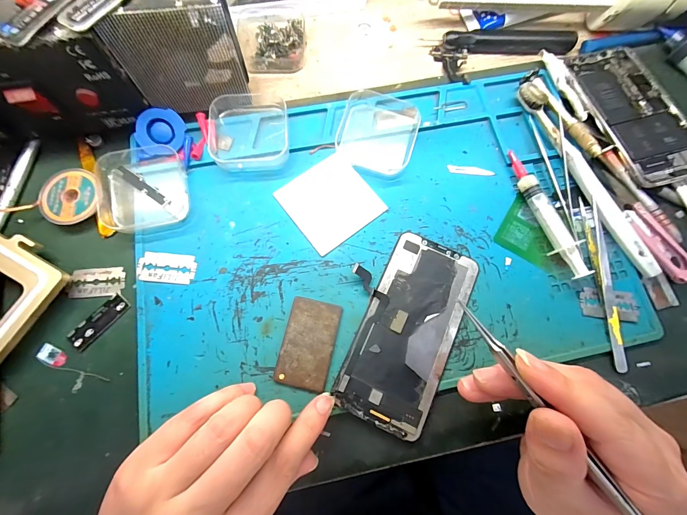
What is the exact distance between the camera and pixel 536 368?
0.139m

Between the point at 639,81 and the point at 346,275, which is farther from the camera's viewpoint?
the point at 639,81

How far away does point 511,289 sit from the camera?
0.233 meters

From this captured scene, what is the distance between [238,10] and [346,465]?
0.393 m

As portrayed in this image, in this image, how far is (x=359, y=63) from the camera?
0.293m

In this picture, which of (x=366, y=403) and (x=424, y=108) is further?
(x=424, y=108)

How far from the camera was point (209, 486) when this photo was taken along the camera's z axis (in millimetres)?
147

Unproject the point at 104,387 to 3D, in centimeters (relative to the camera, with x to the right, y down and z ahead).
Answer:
(-16.7, 9.1, 21.1)

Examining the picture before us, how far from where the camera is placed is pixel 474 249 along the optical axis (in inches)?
9.46

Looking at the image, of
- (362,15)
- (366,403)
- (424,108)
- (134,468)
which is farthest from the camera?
(362,15)

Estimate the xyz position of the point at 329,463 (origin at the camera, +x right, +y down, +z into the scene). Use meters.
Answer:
(-0.009, 0.137, 0.201)

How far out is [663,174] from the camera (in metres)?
0.247

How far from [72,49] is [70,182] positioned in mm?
98

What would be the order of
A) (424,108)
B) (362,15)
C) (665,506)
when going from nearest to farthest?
(665,506) < (424,108) < (362,15)

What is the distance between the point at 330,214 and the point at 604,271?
215 millimetres

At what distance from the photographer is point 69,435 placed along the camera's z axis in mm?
204

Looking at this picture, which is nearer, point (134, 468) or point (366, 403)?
point (134, 468)

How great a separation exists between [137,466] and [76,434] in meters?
0.088

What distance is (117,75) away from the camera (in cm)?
21.0

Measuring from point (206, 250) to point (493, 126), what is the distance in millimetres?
267

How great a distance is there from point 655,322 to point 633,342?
0.082ft

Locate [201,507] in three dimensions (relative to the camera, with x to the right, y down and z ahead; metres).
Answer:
(-0.068, 0.120, 0.144)

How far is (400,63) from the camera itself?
29.4cm
